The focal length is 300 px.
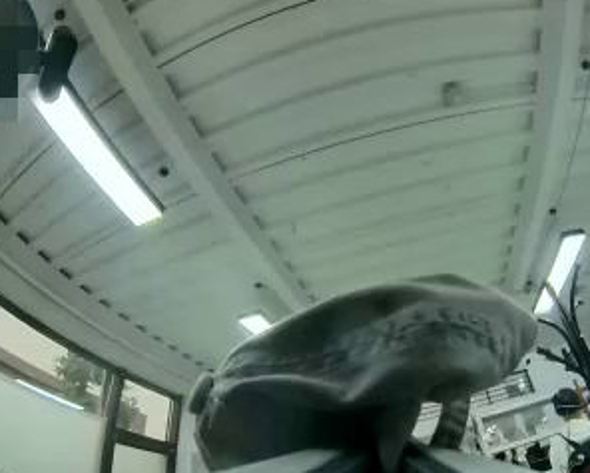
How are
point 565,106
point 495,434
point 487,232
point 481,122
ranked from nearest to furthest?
point 565,106, point 481,122, point 487,232, point 495,434

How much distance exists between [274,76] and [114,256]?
184.7cm

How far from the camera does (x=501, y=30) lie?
3.839 feet

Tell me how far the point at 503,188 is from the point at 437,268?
918mm

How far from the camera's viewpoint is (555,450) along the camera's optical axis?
1079 mm

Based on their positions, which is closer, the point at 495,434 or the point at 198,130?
the point at 198,130

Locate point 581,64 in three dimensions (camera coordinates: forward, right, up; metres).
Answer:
(1.135, 1.486, 1.077)

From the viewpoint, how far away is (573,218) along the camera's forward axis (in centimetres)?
187.3

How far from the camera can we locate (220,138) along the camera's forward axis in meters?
1.756

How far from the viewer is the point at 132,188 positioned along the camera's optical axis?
5.006 ft

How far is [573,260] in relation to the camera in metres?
1.681

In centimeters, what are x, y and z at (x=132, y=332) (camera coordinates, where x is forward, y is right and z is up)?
(309.4, -174.9, -93.0)

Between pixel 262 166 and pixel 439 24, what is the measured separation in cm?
121.4

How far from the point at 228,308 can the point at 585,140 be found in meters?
3.226

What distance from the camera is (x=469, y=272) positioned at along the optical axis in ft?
7.974

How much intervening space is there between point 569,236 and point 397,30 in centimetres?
173.7

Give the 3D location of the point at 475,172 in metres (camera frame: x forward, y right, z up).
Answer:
(1.738, 1.136, 0.458)

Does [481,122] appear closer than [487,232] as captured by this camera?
Yes

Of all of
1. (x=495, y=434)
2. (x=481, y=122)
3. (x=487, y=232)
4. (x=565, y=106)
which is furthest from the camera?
(x=495, y=434)

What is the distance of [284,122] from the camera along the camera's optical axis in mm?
1671

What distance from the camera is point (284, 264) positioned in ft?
7.908

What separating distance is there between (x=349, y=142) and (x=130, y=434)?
3590 mm

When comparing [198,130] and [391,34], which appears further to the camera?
[198,130]
